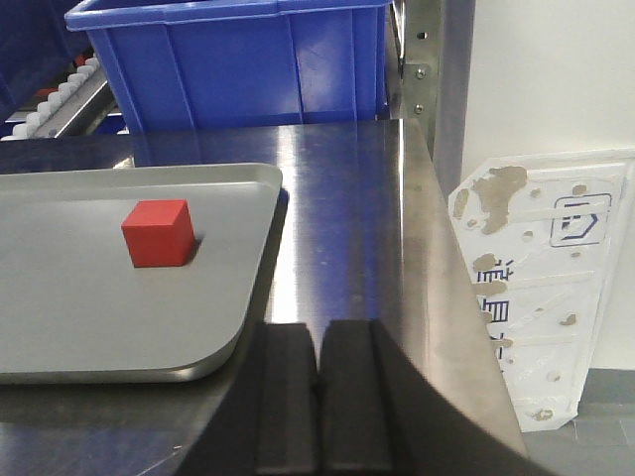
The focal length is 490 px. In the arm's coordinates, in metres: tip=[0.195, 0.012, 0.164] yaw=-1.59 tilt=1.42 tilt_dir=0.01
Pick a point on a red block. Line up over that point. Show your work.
Red block: pixel (157, 228)
Where the gripper would land: (318, 342)
Error right in the picture ≈ -0.117 m
Error up in the picture ≈ 0.193 m
Picture right, in the arm's axes = (cos(yaw), sin(yaw)) = (cos(-1.59), sin(-1.59)) = (-0.019, -1.000)
Picture up, in the arm's axes = (-sin(yaw), cos(yaw)) = (1.000, -0.019)
Move = error right × picture right + error up × picture up = -0.117 × (-0.019, -1.000) + 0.193 × (1.000, -0.019) = (0.195, 0.113) m
Target = tip + move = (0.195, 0.012) + (0.195, 0.113) = (0.390, 0.125) m
Length of the move = √(0.195² + 0.113²) = 0.225 m
Already lined up (within 0.02 m)? 0.225 ≥ 0.02, so no
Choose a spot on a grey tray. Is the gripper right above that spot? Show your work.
Grey tray: pixel (86, 317)
Where the gripper would land: (318, 342)
Error right in the picture ≈ -0.162 m
Error up in the picture ≈ 0.153 m
Picture right, in the arm's axes = (cos(yaw), sin(yaw)) = (cos(-1.59), sin(-1.59)) = (-0.019, -1.000)
Picture up, in the arm's axes = (-sin(yaw), cos(yaw)) = (1.000, -0.019)
Move = error right × picture right + error up × picture up = -0.162 × (-0.019, -1.000) + 0.153 × (1.000, -0.019) = (0.156, 0.159) m
Target = tip + move = (0.195, 0.012) + (0.156, 0.159) = (0.351, 0.171) m
Length of the move = √(0.156² + 0.159²) = 0.223 m
Lined up (within 0.02 m)? 0.223 ≥ 0.02, so no
